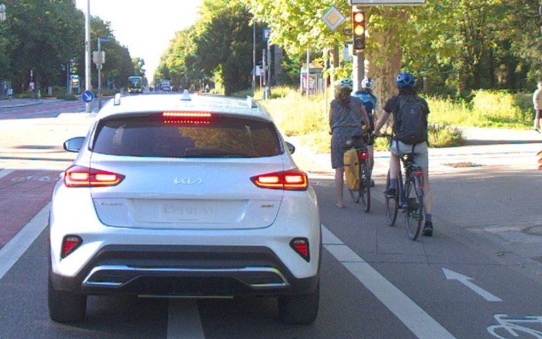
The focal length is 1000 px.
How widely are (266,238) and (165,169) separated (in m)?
0.74

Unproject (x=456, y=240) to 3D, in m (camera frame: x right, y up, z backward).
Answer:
(1.97, -0.71, -10.88)

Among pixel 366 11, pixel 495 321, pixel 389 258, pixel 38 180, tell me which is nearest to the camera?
pixel 495 321

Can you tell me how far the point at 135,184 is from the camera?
6116mm

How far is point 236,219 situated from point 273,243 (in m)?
0.32

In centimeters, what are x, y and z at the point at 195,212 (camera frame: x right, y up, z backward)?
(-46, -25, -607)

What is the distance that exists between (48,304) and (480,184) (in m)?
10.6

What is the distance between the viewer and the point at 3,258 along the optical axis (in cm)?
907

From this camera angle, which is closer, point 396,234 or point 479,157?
point 396,234

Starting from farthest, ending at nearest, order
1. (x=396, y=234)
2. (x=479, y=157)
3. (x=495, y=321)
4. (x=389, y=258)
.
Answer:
1. (x=479, y=157)
2. (x=396, y=234)
3. (x=389, y=258)
4. (x=495, y=321)

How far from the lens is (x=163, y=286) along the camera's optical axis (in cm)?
623

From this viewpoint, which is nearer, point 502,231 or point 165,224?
point 165,224

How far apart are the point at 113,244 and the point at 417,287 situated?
9.91 ft

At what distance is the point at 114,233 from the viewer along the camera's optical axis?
6.07 metres

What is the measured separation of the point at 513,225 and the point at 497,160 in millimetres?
8183

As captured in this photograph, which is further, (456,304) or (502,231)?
(502,231)

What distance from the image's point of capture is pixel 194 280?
19.9 ft

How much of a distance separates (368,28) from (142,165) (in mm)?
20547

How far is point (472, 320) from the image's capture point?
7.23 m

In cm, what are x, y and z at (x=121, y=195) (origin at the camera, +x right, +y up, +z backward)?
(-92, -15, -611)

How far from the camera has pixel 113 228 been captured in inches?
240

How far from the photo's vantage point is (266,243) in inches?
244

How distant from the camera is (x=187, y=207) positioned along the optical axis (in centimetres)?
610
